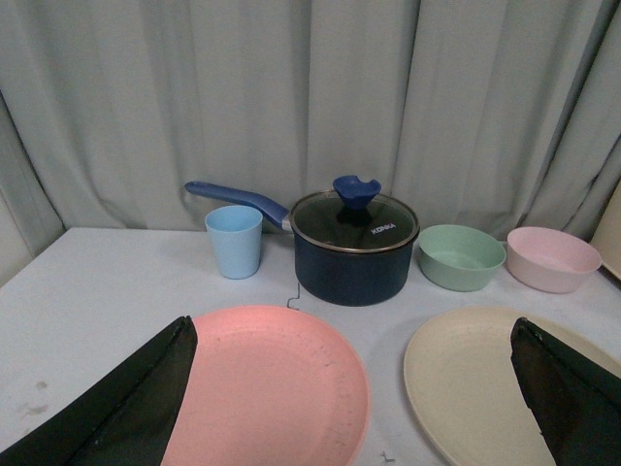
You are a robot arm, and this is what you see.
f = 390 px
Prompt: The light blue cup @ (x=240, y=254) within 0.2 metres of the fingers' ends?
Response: no

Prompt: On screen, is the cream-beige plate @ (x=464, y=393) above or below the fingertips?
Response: below

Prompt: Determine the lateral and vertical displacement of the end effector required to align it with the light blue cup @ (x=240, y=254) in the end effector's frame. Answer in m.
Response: 0.102 to the left and 0.207 down

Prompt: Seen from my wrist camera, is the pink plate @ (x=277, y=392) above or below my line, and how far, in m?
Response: 0.252 down

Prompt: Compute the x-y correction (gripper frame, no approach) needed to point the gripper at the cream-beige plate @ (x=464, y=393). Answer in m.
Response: 0.143 to the right and 0.252 down

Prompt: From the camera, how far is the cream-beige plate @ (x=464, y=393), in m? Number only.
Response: 0.378

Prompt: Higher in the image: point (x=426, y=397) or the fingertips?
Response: the fingertips

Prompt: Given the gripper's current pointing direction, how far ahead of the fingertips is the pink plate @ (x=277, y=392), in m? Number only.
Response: 0.176

